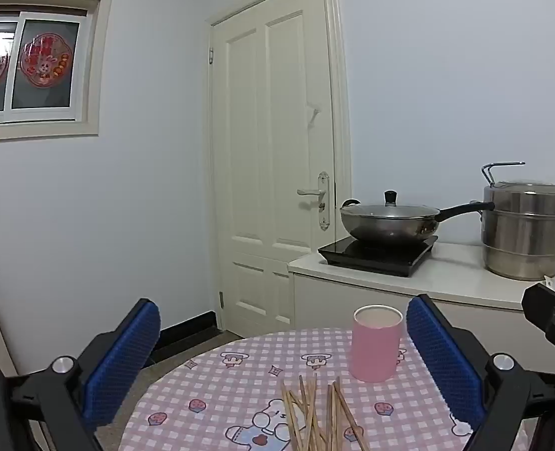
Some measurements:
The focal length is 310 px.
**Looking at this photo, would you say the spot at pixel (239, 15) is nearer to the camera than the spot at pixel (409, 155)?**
No.

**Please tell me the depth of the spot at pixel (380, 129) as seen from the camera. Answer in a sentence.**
The spot at pixel (380, 129) sits about 44 inches away.

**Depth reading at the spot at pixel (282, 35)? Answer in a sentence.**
The camera is 53 inches from the spot at pixel (282, 35).

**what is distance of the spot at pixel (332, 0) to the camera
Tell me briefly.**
Looks like 44 inches.

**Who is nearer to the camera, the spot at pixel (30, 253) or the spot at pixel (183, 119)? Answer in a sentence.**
I'd say the spot at pixel (30, 253).

